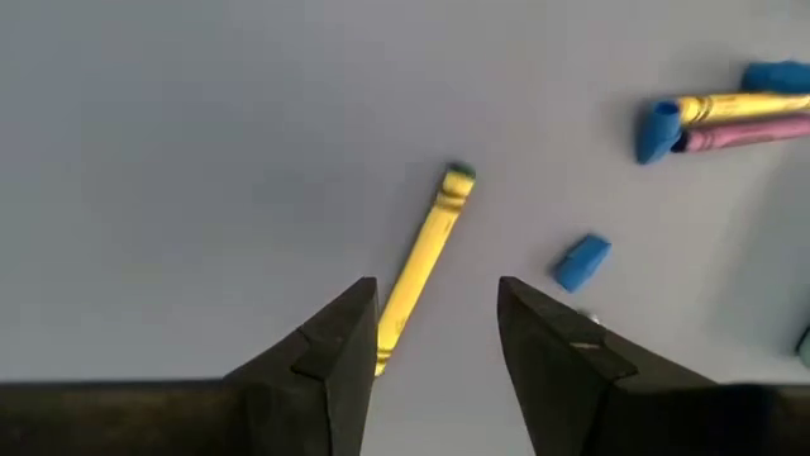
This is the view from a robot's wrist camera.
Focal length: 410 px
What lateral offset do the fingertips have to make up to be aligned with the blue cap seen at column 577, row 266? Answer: 5.6 centimetres right
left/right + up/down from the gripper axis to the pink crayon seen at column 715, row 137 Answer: 10.5 centimetres right; 3.3 centimetres up
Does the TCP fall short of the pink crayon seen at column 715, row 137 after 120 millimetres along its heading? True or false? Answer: false
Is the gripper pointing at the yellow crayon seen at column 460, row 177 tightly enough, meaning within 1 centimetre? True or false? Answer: false
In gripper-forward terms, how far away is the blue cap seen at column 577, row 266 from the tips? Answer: about 4.6 centimetres
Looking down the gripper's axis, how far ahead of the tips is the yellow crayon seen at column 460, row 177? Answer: about 2.8 centimetres
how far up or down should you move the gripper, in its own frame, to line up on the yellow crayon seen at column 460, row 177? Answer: 2.5 centimetres up
